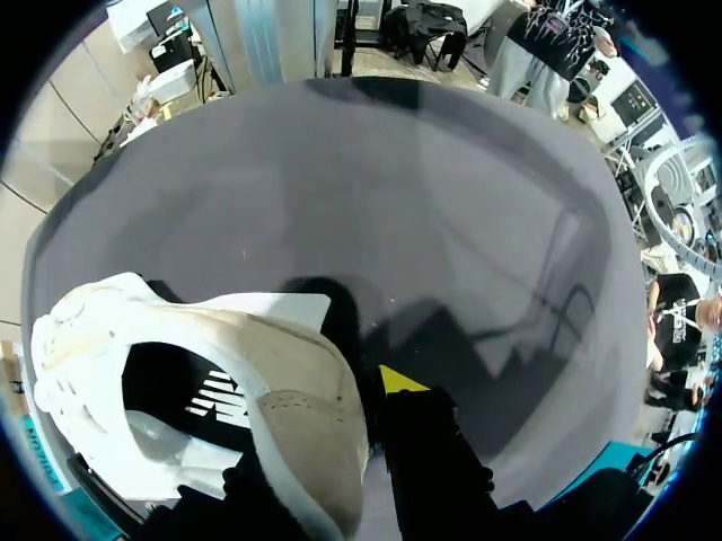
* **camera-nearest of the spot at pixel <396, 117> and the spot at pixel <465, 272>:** spot at pixel <465, 272>
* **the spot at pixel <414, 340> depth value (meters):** 0.170
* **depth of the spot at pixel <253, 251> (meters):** 0.173
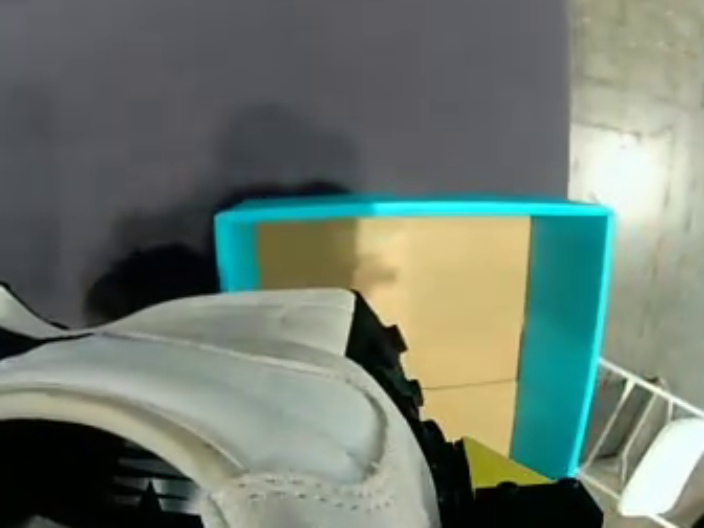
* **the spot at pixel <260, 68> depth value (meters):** 0.393
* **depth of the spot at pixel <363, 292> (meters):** 0.445
